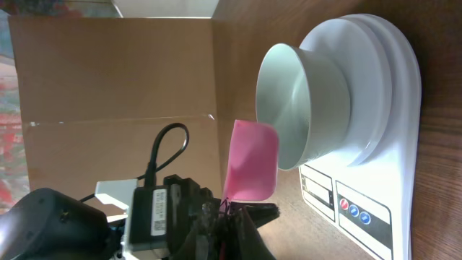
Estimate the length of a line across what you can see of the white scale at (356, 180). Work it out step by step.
Physical span ~ 21.6 cm
Edge pixels: (360, 14), (360, 246)
Apparent span = 246 - 14 = 232 px
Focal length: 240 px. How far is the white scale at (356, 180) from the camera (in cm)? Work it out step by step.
Distance = focal length * physical span / apparent span = 240 * 21.6 / 232 = 22.3 cm
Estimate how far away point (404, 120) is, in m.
0.17
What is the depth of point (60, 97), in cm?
89.5
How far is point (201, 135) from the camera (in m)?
1.01
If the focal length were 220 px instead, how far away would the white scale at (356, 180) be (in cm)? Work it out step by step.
Distance = focal length * physical span / apparent span = 220 * 21.6 / 232 = 20.5 cm
